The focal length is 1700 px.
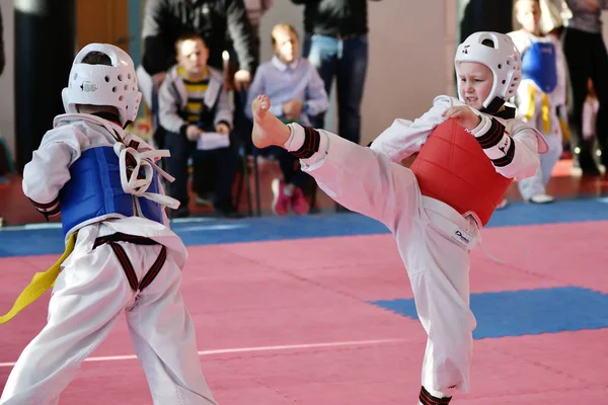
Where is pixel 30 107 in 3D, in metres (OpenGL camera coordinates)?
(-2.52, 0.87, -15.71)

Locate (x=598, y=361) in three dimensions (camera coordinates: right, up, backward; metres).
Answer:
(1.37, -0.74, -7.92)

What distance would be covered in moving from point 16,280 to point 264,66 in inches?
209

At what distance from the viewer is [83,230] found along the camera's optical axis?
5633mm

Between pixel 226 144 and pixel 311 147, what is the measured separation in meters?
9.59

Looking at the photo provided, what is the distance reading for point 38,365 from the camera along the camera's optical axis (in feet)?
17.3

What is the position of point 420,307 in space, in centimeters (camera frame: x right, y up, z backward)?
(43, -39, -626)

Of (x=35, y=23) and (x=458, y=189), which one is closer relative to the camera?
(x=458, y=189)

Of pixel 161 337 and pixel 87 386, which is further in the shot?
pixel 87 386

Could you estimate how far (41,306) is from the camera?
10065 mm

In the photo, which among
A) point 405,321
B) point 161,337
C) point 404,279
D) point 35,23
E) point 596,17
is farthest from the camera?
point 596,17

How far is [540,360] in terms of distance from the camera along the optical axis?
7938 mm

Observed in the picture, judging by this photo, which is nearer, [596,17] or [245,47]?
[245,47]

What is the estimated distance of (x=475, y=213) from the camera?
21.2ft

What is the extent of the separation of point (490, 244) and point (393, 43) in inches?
371

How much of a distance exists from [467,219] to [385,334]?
248 centimetres

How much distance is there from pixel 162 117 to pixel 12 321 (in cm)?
595

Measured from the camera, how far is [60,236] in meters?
14.1

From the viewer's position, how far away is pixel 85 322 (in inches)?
215

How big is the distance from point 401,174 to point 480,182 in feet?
1.14

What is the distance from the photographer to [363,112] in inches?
876

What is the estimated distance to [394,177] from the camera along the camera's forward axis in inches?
247

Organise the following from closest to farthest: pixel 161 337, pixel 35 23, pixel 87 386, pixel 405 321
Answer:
pixel 161 337, pixel 87 386, pixel 405 321, pixel 35 23
